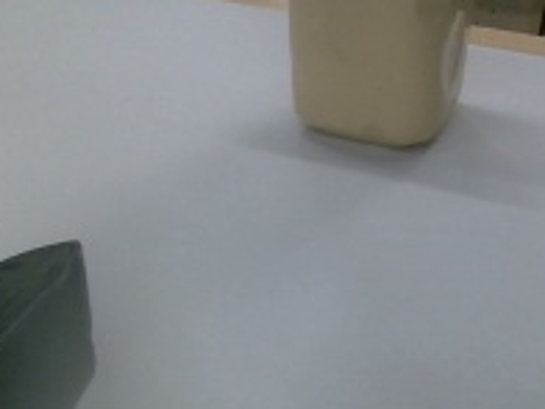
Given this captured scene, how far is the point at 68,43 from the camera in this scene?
1.527 ft

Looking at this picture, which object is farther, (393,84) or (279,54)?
(279,54)

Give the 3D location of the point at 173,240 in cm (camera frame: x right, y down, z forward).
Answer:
(-4.1, 1.6, 26.2)

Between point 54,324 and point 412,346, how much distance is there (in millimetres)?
151

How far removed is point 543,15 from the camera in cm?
140.7

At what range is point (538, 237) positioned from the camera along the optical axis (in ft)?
0.82

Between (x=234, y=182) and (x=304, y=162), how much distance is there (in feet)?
0.12

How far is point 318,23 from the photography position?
0.29 meters

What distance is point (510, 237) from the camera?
0.25 m

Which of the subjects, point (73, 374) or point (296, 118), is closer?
point (73, 374)

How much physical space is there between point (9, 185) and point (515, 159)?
0.828ft

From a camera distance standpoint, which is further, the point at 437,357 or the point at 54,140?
the point at 54,140

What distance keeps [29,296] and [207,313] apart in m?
0.15

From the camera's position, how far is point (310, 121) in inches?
12.86

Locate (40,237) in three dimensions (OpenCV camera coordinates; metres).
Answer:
(-0.100, 0.015, 0.270)

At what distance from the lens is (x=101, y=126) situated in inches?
13.85

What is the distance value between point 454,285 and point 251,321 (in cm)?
7.9

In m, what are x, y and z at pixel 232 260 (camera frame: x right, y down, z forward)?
(-0.016, 0.023, 0.250)

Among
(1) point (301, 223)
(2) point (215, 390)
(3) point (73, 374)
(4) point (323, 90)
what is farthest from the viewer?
(4) point (323, 90)

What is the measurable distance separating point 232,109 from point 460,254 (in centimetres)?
17.3

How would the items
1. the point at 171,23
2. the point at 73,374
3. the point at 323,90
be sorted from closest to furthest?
the point at 73,374 < the point at 323,90 < the point at 171,23

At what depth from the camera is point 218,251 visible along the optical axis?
0.836 feet

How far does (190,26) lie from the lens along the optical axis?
48.8 centimetres
